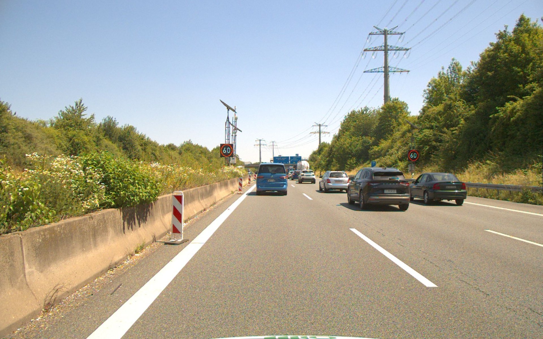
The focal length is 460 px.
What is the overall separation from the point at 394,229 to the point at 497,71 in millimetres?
35171

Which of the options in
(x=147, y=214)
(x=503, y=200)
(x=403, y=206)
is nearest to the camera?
(x=147, y=214)

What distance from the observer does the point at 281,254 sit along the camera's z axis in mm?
8296

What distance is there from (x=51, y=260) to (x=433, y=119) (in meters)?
56.0

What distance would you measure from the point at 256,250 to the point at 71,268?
361cm

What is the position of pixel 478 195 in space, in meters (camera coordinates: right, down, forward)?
(12.37, 1.66, 27.81)

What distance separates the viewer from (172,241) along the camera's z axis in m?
9.35

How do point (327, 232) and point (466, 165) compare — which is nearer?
point (327, 232)

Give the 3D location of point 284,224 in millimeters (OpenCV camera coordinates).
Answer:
(249, 1524, 12621)

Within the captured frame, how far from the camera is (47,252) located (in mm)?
5233

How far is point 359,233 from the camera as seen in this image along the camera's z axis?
35.9 feet

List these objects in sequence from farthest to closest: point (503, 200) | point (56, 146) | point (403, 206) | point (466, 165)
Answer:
point (56, 146) > point (466, 165) > point (503, 200) > point (403, 206)

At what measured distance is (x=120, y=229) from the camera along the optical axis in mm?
7752

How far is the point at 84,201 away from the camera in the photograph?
6.74 metres

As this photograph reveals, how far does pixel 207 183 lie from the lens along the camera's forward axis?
19891mm

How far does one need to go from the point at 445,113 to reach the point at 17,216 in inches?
1914

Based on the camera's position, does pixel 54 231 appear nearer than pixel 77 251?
Yes

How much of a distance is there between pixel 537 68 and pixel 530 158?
12484 mm

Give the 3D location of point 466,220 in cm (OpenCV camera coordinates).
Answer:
(578, 156, 1384)

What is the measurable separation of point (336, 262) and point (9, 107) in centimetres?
5511

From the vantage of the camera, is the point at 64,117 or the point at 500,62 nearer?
the point at 500,62

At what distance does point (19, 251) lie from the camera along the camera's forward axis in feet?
15.3

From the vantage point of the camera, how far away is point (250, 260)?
7597 mm
